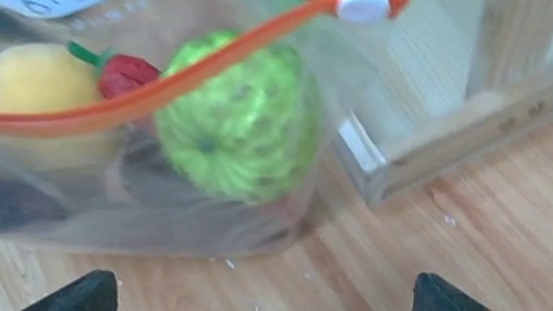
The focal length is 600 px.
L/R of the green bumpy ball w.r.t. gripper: left
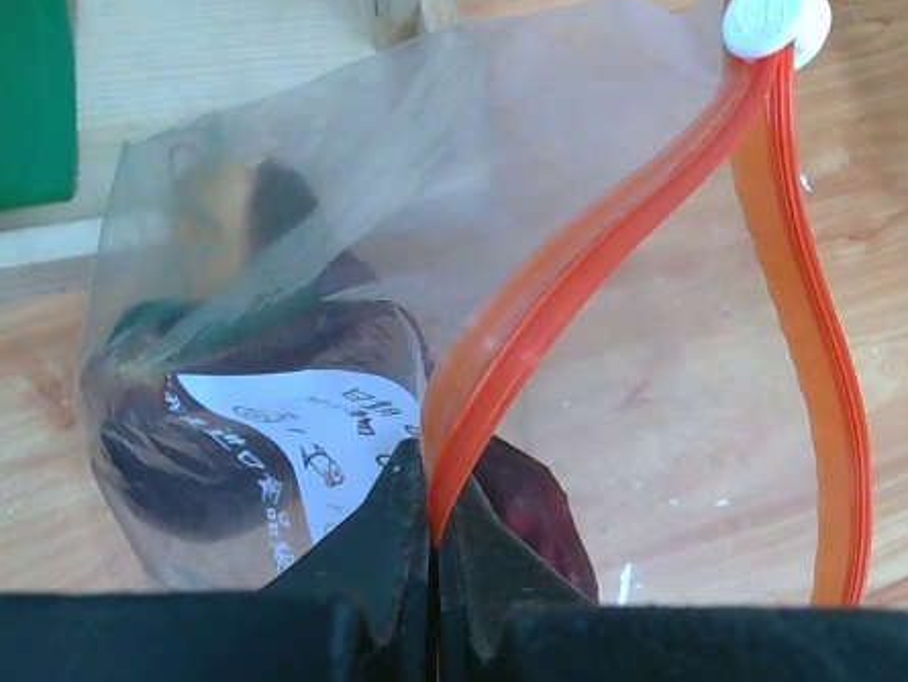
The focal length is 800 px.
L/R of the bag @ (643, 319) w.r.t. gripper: right
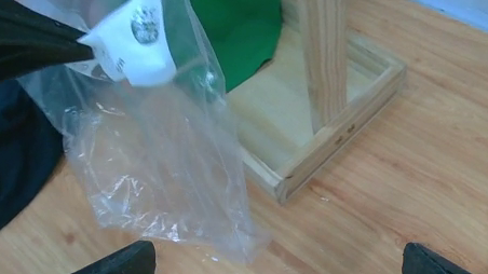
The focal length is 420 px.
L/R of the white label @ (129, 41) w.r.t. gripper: left
